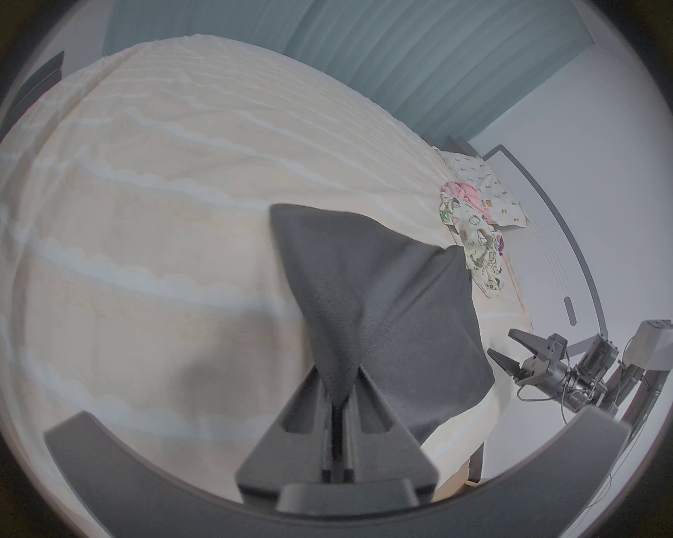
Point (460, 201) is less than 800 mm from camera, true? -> Yes
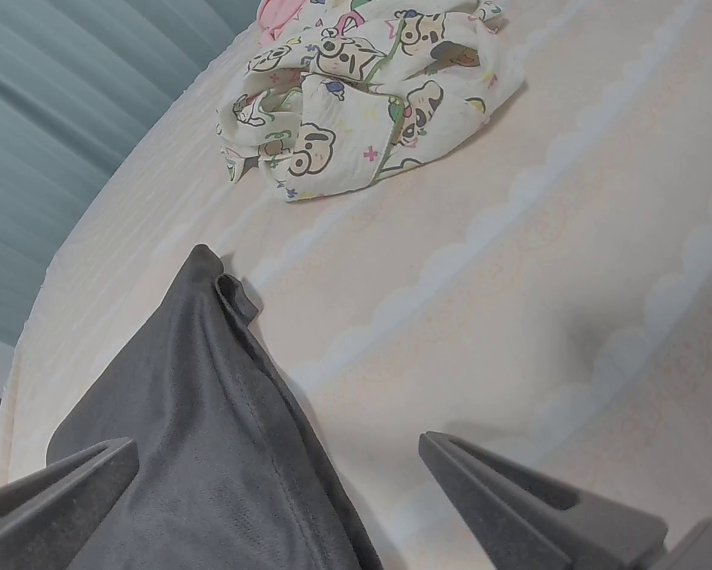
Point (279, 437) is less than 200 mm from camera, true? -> Yes
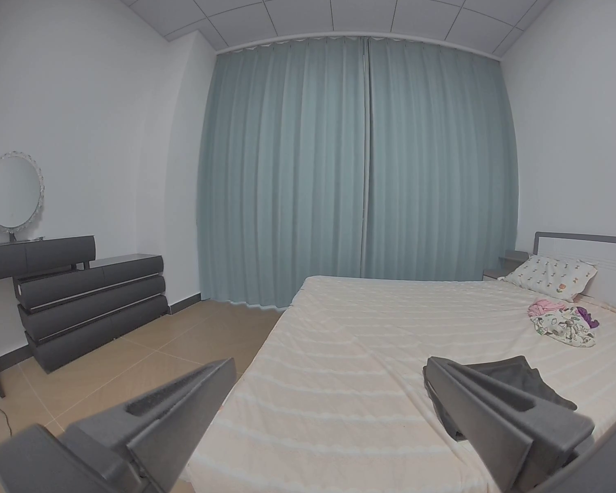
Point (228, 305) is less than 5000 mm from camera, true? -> Yes
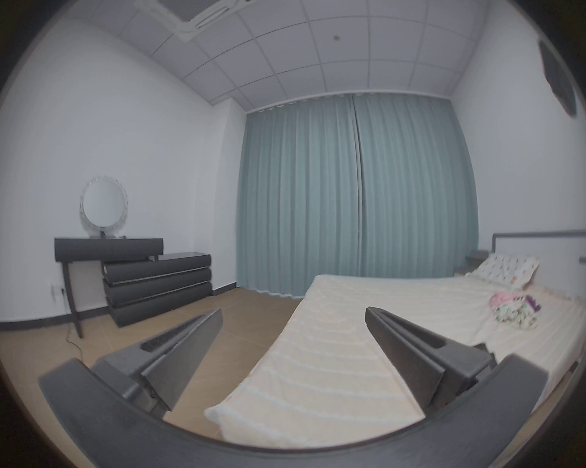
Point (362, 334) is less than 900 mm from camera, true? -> Yes
